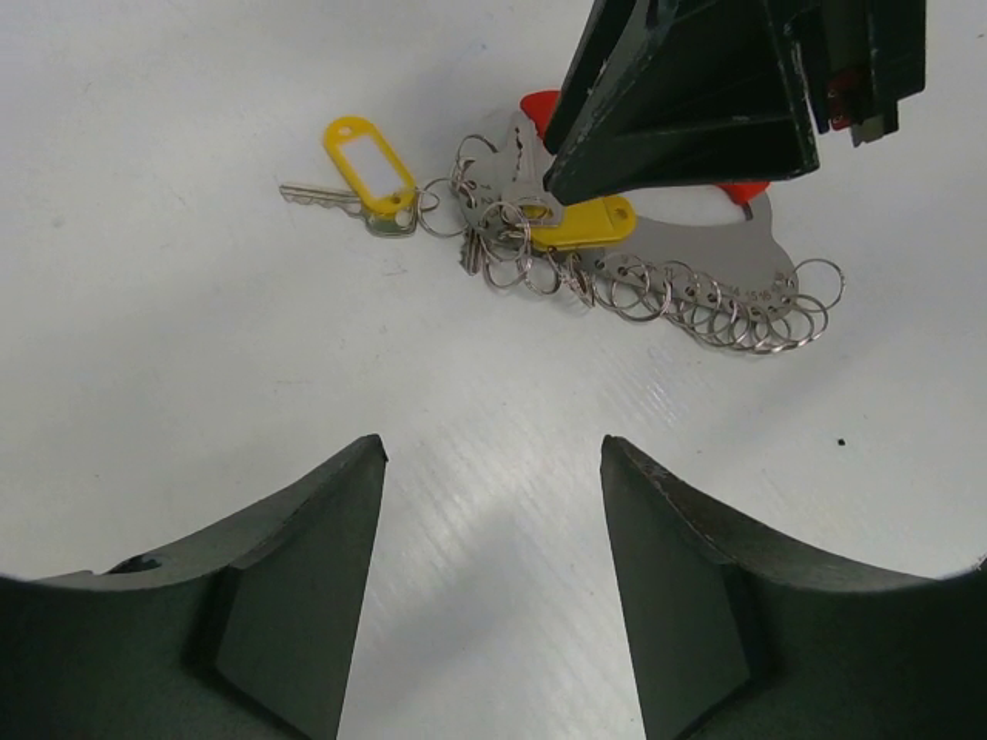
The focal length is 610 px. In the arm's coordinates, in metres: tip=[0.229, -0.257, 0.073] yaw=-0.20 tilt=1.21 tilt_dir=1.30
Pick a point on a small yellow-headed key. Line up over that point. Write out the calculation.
Small yellow-headed key: at (361, 153)
Going straight down, the gripper lands at: (460, 486)
Offset right in the image: about -0.042 m
Offset up in the image: about 0.131 m
Image right, in the arm's axes = (cos(yaw), sin(yaw)) = (cos(-0.20), sin(-0.20)) = (0.980, -0.199)
Image up, in the arm's axes = (-sin(yaw), cos(yaw)) = (0.199, 0.980)
Move = offset right * image right + offset up * image up = -0.042 * (0.980, -0.199) + 0.131 * (0.199, 0.980) = (-0.015, 0.137) m
New position = tip + move = (0.229, -0.257) + (-0.015, 0.137) = (0.214, -0.120) m
Distance to move = sqrt((-0.015)^2 + 0.137^2) = 0.138 m
Lined up to begin with (within 0.02 m)? 0.138 >= 0.02, so no
